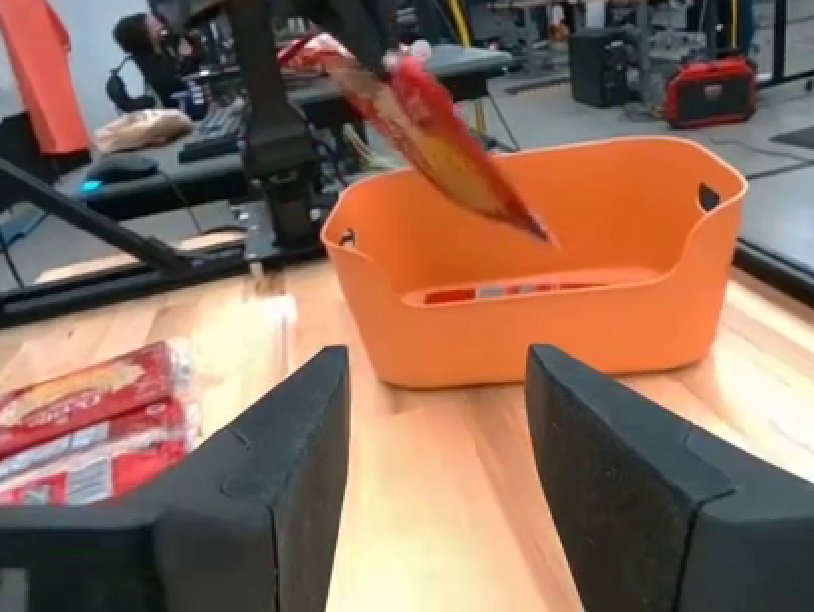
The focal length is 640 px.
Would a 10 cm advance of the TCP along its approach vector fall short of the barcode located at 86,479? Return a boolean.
true

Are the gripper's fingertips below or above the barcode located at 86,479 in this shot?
above

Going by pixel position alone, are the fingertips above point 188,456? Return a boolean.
true

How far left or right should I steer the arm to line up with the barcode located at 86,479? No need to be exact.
left by 20 cm

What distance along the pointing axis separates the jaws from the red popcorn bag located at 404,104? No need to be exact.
around 27 cm

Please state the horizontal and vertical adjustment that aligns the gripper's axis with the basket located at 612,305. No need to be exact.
right by 13 cm, down by 11 cm

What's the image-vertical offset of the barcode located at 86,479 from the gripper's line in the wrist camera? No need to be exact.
down by 22 cm

